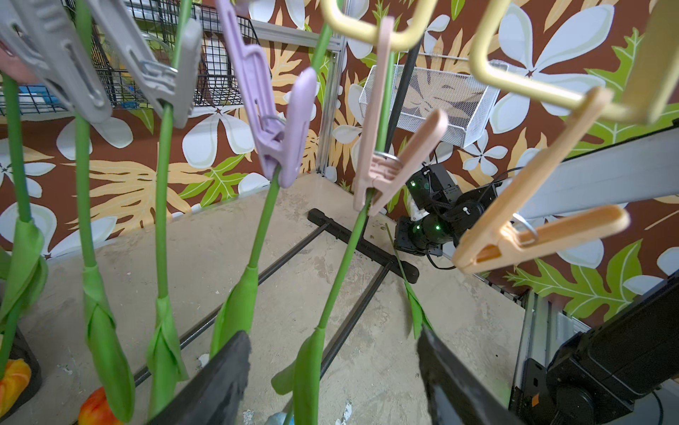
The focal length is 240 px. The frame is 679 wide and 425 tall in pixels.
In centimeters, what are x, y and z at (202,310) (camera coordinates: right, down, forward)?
(-23.2, 16.3, 41.1)

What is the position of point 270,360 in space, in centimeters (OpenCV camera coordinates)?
(-10.4, 22.0, 36.9)

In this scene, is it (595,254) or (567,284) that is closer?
(595,254)

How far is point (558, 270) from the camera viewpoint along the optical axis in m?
0.544

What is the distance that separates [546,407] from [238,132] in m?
0.768

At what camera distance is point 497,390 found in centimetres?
40.0

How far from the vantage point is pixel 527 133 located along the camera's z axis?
50.2 cm

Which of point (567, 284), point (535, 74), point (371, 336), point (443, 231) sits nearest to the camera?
point (443, 231)

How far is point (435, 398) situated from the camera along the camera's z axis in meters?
0.081

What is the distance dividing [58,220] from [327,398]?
1.836 ft

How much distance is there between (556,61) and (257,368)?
72.0 cm

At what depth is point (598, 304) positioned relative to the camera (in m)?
0.517

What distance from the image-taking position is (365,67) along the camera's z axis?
0.706 metres

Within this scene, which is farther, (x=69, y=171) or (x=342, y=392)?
(x=69, y=171)

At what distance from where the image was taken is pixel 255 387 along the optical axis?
1.116 ft

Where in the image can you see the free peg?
(532,236)

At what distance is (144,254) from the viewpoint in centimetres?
47.4

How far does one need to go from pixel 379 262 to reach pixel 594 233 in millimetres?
498
